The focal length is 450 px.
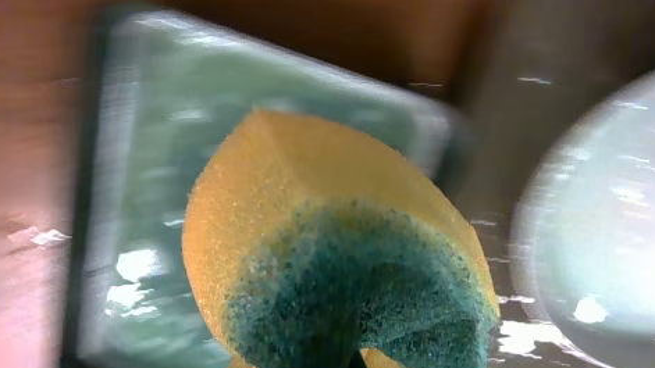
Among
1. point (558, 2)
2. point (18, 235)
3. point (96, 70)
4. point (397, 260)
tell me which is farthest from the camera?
point (18, 235)

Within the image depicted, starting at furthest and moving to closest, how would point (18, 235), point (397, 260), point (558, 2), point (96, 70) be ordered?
point (18, 235) → point (96, 70) → point (558, 2) → point (397, 260)

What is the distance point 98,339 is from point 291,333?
31.0 cm

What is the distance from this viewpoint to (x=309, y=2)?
0.231 m

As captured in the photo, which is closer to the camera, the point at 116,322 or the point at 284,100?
the point at 284,100

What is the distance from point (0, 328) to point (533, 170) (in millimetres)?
393

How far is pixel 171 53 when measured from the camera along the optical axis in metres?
0.242

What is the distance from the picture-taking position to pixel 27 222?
29.9 cm

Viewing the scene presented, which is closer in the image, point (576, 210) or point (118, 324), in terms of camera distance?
point (576, 210)

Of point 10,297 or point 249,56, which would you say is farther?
point 10,297

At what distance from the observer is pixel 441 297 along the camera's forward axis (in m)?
0.088

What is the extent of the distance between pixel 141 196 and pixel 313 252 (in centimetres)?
23.0

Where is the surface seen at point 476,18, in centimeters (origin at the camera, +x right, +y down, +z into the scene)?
(7.4, -8.2, 22.5)

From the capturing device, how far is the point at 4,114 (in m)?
0.273

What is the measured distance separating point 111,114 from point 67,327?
6.44 inches

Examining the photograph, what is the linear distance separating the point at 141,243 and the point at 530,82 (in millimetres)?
247

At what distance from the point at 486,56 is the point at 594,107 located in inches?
2.44

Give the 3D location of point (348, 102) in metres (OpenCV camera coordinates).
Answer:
(0.011, -0.043, 0.240)

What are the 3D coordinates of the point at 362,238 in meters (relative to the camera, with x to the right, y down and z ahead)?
(0.006, 0.009, 0.078)

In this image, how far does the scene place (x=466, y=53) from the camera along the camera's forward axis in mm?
231

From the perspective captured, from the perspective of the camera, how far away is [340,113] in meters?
0.243

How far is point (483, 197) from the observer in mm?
256

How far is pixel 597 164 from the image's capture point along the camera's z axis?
241 mm
